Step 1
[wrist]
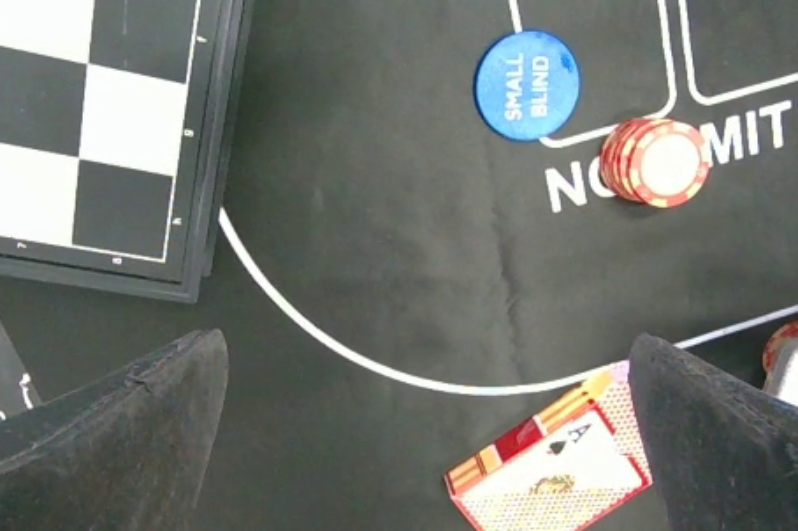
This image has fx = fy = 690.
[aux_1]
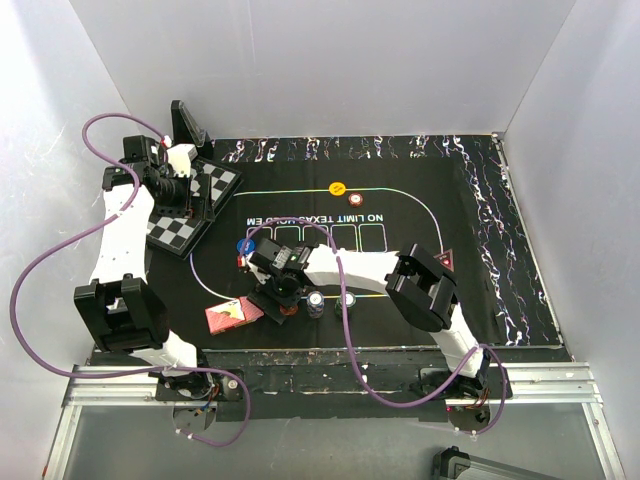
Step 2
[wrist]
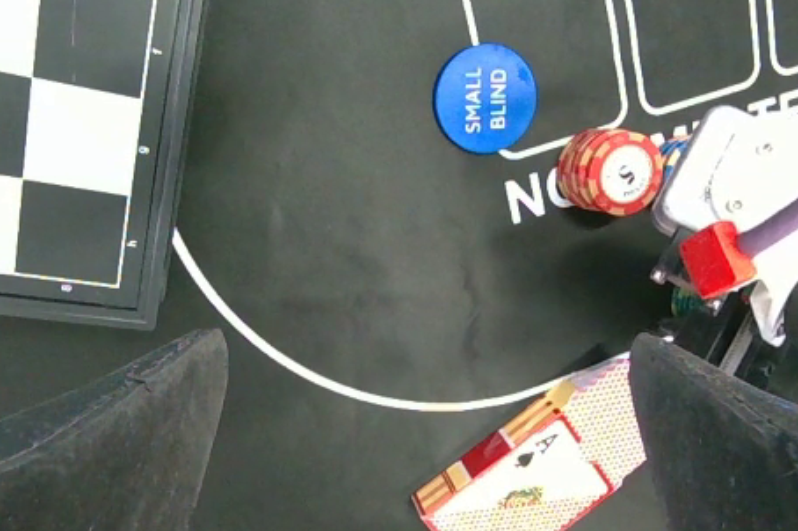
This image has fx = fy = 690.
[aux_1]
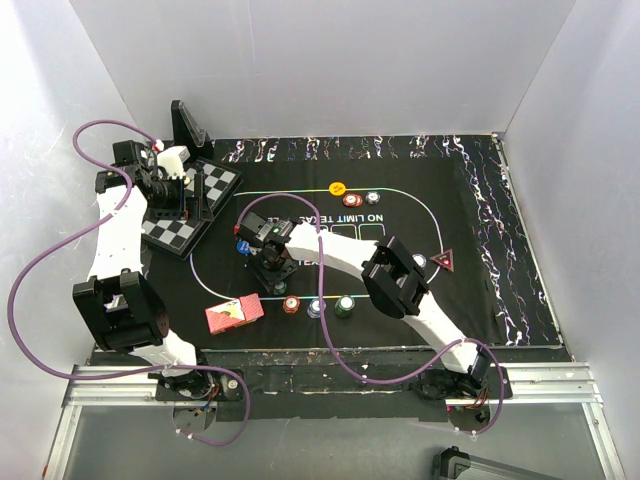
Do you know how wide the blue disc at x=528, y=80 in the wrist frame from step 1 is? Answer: About 5.0 centimeters.
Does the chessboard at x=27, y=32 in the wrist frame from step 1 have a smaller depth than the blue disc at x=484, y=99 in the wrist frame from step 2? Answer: Yes.
